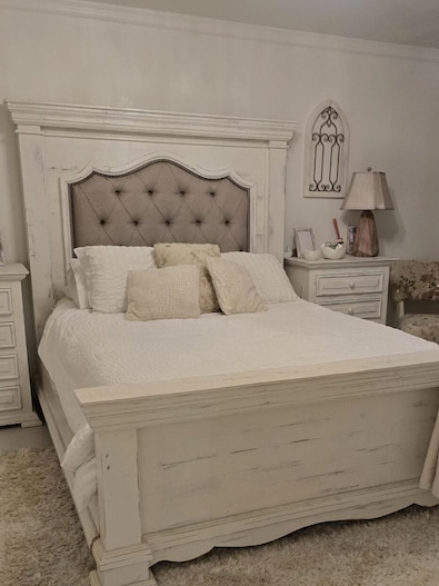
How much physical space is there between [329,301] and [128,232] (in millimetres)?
1257

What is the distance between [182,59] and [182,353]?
2064mm

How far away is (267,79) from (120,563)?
2980mm

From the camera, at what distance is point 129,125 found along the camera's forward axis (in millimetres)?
3511

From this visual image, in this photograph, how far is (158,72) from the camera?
3664 millimetres

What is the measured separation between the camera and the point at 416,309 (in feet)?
14.3

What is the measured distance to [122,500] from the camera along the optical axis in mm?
1837

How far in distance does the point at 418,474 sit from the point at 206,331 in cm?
104

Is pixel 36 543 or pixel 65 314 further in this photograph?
pixel 65 314

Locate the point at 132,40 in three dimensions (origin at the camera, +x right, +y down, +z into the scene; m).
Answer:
(-0.45, -1.33, 3.59)

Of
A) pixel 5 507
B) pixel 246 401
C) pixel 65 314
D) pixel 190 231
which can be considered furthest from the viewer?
pixel 190 231

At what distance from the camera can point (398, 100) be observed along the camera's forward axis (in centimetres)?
421

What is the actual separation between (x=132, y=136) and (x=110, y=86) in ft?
0.94

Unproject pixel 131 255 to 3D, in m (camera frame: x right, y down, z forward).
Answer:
(-0.44, -0.18, 3.28)

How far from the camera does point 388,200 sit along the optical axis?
3993mm

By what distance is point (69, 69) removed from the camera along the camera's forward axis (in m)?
3.51

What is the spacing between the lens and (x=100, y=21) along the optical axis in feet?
11.6

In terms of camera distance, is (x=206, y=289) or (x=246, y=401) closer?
(x=246, y=401)

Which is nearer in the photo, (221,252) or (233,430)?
(233,430)

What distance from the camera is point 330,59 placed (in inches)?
158

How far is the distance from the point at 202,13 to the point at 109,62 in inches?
22.4

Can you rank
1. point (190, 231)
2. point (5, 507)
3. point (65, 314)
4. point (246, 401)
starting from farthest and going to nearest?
point (190, 231)
point (65, 314)
point (5, 507)
point (246, 401)

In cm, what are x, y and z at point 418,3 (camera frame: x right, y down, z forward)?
(99, -142, 323)
